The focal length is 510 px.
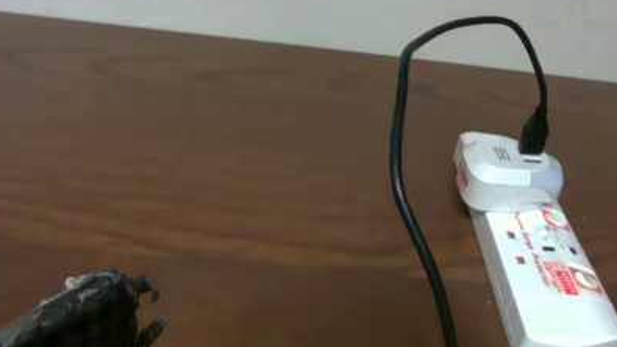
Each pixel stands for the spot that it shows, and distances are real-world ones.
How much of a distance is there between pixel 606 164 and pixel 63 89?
1.634ft

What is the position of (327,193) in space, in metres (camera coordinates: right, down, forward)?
(0.015, 0.014, 0.381)

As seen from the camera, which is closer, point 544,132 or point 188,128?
point 544,132

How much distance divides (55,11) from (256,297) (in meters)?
0.48

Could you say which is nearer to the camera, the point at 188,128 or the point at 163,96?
the point at 188,128

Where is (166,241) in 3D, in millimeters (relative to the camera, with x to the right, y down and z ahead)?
(-88, 42, 339)

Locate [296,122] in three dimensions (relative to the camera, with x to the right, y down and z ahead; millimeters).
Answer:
(-10, -46, 458)

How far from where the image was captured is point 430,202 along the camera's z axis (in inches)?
14.74

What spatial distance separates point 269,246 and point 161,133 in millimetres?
160

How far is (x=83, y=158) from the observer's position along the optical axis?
40.8cm

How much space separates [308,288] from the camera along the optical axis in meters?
0.31

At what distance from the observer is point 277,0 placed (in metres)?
0.58

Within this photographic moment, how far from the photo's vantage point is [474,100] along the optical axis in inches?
20.01

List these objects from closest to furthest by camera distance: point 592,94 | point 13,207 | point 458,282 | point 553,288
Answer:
point 553,288 → point 458,282 → point 13,207 → point 592,94

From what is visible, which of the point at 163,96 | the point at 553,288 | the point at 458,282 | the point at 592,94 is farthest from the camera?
the point at 592,94

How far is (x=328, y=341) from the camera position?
0.28m

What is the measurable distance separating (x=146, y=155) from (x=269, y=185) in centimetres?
10.2

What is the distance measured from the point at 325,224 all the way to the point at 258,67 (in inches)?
9.93

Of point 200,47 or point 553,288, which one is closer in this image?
point 553,288

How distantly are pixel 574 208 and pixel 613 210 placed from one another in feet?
0.11

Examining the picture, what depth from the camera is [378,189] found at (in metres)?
0.39

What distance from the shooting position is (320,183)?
0.39m

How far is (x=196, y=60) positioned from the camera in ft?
1.82
